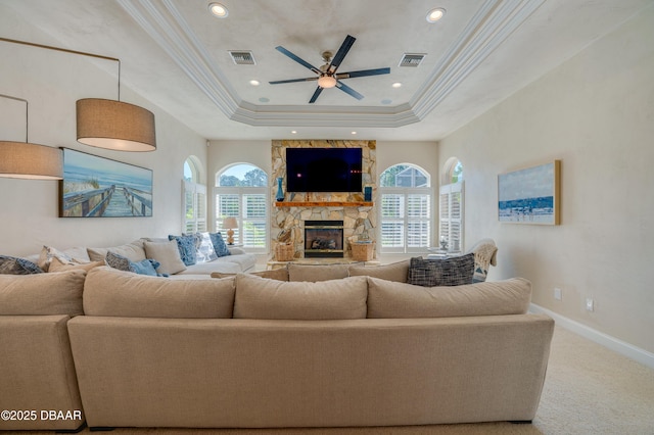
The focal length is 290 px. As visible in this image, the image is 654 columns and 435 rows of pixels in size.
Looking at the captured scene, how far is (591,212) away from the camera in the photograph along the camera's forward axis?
286 centimetres

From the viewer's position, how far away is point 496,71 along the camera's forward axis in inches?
132

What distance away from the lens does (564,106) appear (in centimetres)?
316

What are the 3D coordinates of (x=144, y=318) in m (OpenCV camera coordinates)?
(-0.97, 0.54, 1.52)

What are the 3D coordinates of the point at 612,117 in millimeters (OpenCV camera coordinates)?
(2644, -922, 2641)

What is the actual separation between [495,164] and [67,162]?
5473mm

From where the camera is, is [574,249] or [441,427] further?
[574,249]

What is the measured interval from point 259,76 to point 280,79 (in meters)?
0.30

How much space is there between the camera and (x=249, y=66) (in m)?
3.77

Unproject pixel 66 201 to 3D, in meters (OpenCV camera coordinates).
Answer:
(-2.66, -0.16, 2.92)

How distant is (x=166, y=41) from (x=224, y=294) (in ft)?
9.09

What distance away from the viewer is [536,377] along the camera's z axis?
1.60 metres

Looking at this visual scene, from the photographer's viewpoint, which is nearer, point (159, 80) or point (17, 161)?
point (17, 161)

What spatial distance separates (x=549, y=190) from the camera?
130 inches

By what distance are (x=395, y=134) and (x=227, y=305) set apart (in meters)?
5.36

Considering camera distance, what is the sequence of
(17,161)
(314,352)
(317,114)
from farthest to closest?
(317,114) > (17,161) > (314,352)

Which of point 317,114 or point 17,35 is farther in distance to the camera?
point 317,114

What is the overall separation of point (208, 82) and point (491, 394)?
4.41 m

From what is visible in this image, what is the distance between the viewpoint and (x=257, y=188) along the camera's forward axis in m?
6.64

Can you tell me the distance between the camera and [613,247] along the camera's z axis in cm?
265

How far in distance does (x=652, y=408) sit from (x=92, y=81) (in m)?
5.70

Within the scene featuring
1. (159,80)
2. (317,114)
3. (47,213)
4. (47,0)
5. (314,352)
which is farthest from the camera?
(317,114)

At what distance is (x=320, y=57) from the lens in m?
3.61
